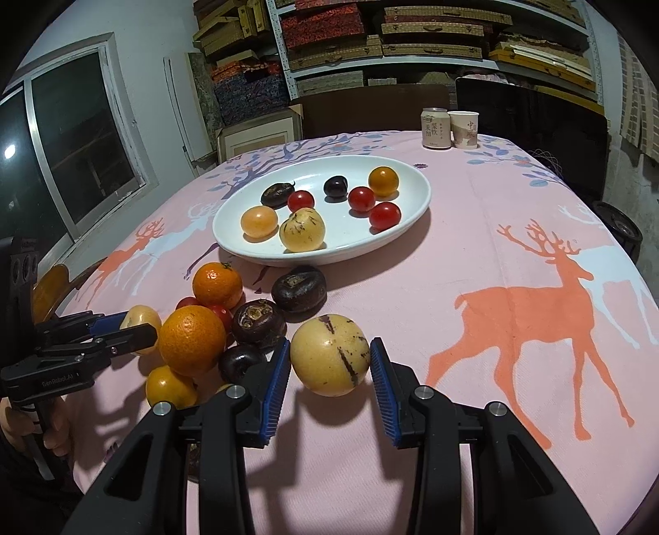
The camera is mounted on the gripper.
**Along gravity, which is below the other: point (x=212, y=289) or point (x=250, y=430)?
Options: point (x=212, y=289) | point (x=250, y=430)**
point (x=212, y=289)

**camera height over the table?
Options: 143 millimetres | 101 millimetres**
143 millimetres

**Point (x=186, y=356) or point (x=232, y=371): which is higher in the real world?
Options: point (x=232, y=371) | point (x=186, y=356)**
point (x=186, y=356)

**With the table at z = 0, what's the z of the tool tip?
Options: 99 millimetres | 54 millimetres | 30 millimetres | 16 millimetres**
30 millimetres

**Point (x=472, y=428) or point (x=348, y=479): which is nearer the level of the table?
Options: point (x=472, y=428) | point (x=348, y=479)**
point (x=348, y=479)

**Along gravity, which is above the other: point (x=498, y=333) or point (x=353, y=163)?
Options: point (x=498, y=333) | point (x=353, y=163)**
point (x=353, y=163)

